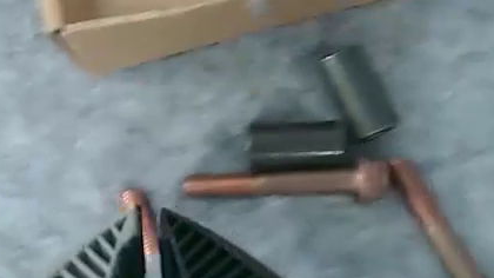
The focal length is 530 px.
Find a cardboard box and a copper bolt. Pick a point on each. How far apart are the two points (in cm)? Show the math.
Cardboard box: at (125, 0), depth ≈ 21.1 cm
Copper bolt: at (365, 181), depth ≈ 18.2 cm
Offset across the image ≈ 11.1 cm
Depth offset = 21.1 - 18.2 = 2.9 cm
Total distance = sqrt(offset across the image^2 + depth offset^2) = sqrt(11.1^2 + 2.9^2) = 11.5 cm
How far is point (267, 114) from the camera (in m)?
0.198
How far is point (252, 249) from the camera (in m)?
0.191
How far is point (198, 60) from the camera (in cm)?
20.6
